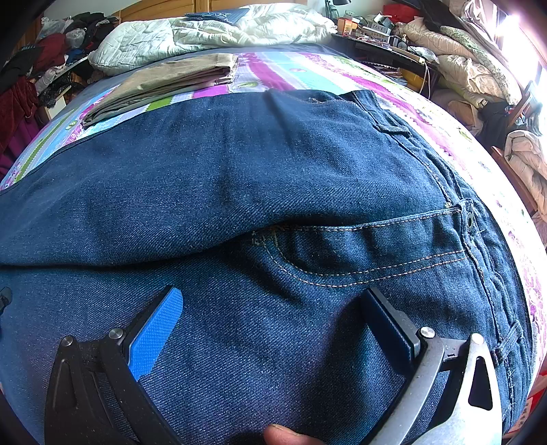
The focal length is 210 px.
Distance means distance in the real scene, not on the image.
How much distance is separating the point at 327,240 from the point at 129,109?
15.79 inches

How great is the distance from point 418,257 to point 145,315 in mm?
153

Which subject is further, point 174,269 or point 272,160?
point 272,160

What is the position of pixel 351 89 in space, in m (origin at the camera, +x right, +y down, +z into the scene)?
(0.144, -0.244, 0.291)

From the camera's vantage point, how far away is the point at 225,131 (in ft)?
0.555

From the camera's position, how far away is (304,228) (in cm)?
11.3

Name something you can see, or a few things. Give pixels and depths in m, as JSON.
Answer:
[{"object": "jeans", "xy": [273, 178], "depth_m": 0.122}]

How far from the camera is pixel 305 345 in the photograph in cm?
8.7

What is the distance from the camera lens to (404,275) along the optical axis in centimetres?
10.4

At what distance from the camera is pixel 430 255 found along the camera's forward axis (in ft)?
0.349

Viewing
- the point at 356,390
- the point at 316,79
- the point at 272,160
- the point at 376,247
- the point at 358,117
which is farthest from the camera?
the point at 316,79

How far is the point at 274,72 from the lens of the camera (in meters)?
0.353

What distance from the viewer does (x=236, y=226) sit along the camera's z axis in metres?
0.104

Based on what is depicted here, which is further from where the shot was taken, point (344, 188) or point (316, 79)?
point (316, 79)

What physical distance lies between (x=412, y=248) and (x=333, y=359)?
0.263 ft

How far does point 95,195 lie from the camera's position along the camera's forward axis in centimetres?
11.1

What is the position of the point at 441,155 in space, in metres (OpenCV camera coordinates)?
(0.203, -0.083, 0.173)

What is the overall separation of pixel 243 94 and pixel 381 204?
222 millimetres
